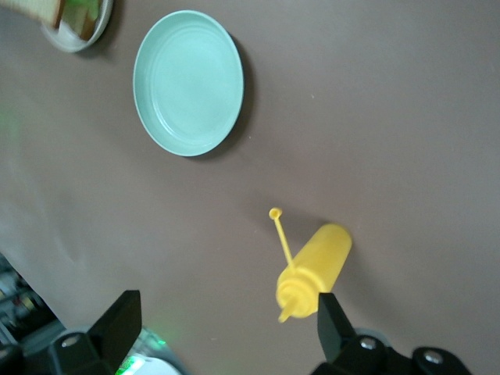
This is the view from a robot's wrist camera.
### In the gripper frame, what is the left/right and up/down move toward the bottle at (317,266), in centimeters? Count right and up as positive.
[7.4, -2.7]

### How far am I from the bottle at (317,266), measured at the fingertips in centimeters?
14.3

